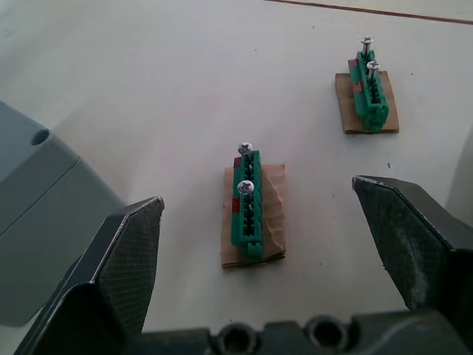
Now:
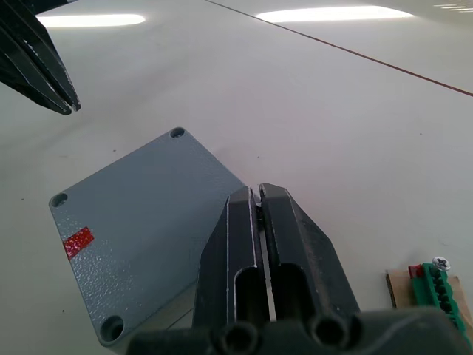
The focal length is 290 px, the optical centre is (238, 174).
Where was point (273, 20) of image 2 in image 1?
out of view
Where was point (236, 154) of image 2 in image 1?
[91, 111]
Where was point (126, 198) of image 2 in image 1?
out of view
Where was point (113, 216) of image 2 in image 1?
out of view
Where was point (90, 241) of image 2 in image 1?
out of view
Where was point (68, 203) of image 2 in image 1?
out of view
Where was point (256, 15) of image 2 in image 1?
out of view
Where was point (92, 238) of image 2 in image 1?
out of view
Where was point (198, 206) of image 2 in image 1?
out of view
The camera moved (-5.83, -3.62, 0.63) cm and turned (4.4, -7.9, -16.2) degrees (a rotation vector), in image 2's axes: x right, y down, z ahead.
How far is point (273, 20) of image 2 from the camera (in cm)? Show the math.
In image 1: out of view, so can't triangulate
Depth by eye ~ 35.9 cm
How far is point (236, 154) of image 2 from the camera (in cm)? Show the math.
In image 1: (91, 111)
Lens distortion: small
With the camera's turn undone = (91, 111) rotated by (-4.4, 7.9, 16.2) degrees = (158, 106)
Disparity in x = 158 - 236 = -78 px
Pixels from centre = 158 - 238 = -80 px
Depth = (focal length * move right - pixels from centre * move ahead) / disparity = (290 * (-5.83) - (-80) * 0.63) / (-78) = (-1690.7 - (-50.4)) / (-78) = -1640.3 / (-78) = 21.0 cm
